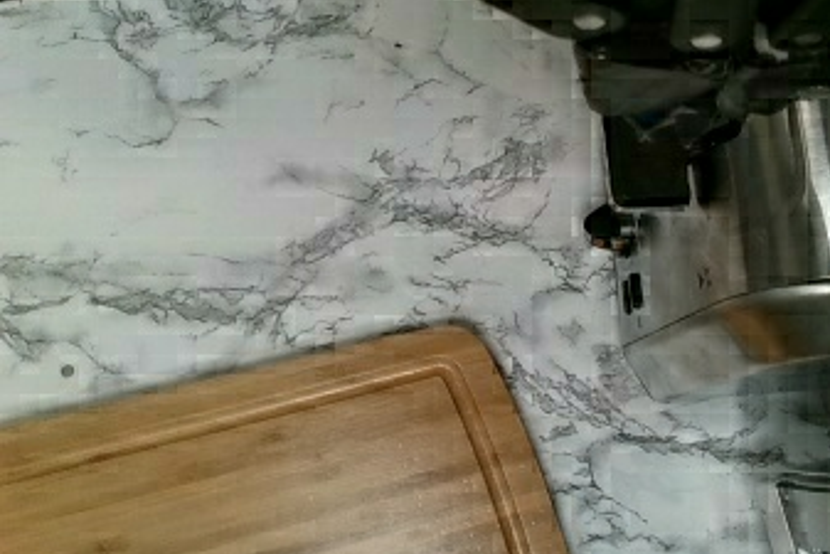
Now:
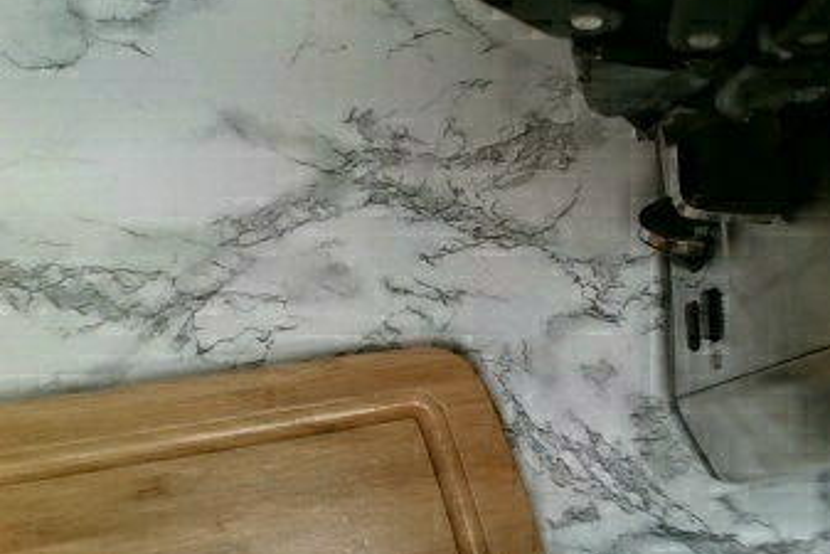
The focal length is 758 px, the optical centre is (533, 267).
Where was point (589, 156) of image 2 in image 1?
[555, 167]
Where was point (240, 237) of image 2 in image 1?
[305, 256]
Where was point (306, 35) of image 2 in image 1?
[333, 96]
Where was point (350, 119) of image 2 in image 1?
[373, 159]
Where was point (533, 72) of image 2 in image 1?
[507, 105]
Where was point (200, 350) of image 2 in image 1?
[288, 340]
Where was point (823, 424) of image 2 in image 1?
[695, 364]
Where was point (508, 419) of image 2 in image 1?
[508, 370]
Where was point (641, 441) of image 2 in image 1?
[604, 377]
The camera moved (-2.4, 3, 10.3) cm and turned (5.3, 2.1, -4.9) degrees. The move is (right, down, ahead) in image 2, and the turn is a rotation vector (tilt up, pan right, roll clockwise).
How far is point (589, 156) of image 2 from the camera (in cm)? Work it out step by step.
Same point in image 1: (555, 167)
Lens distortion: small
Corrected for the turn = (555, 167) rotated by (-5.3, -2.1, 4.9) degrees = (533, 239)
Shift in y = 239 - 156 = 83 px
Pixels from centre = 239 - 267 = -28 px
Depth = (focal length × move down - pixels from centre × move ahead) / shift = (758 × 3 - (-28) × 10.3) / 83 = (2274 - (-288.4)) / 83 = 2562.4 / 83 = 30.9 cm
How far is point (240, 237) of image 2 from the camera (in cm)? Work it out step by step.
Same point in image 1: (305, 256)
Lens distortion: small
Corrected for the turn = (305, 256) rotated by (-5.3, -2.1, 4.9) degrees = (273, 306)
Shift in y = 306 - 237 = 69 px
Pixels from centre = 306 - 267 = 39 px
Depth = (focal length × move down - pixels from centre × move ahead) / shift = (758 × 3 - 39 × 10.3) / 69 = (2274 - 401.7) / 69 = 1872.3 / 69 = 27.1 cm
